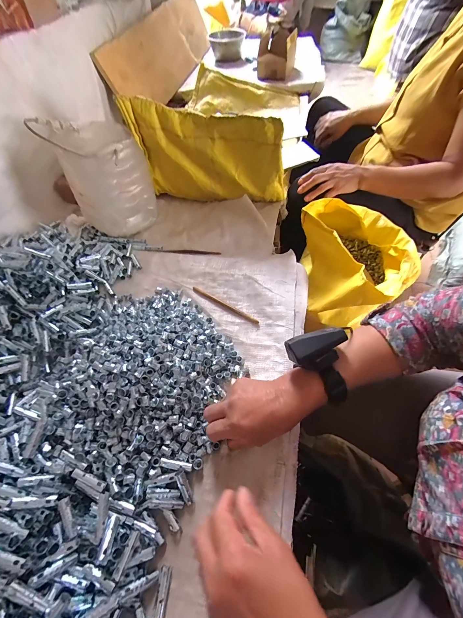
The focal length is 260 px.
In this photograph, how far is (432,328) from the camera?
30.1 cm

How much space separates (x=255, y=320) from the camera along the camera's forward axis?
440mm

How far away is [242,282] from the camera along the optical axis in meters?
0.488

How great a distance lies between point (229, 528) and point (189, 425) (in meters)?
0.137

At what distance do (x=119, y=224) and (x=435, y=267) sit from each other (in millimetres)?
1185

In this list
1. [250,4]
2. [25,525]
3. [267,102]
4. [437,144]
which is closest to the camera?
[25,525]

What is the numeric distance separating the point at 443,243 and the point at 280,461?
4.239 ft

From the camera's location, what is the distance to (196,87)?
0.875 m

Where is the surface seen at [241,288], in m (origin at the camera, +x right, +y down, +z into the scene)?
(0.020, -0.036, 0.483)

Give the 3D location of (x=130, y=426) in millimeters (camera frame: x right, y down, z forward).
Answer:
(-127, 150, 322)

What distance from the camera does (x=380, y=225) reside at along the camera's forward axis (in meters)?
0.630

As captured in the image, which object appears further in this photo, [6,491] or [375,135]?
[375,135]

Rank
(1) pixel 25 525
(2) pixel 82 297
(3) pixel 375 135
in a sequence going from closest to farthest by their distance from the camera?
1. (1) pixel 25 525
2. (2) pixel 82 297
3. (3) pixel 375 135

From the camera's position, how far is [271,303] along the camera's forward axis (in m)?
0.452

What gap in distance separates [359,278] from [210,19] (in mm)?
2080

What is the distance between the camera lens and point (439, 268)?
1.040 metres

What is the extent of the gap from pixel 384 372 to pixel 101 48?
94.5 cm

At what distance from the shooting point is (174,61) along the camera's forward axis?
0.936 m

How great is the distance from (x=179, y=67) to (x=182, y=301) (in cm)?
96.7

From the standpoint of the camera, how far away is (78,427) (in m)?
0.312

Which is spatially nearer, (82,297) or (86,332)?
(86,332)

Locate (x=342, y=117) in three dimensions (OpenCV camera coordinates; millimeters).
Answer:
(373, -632, 883)
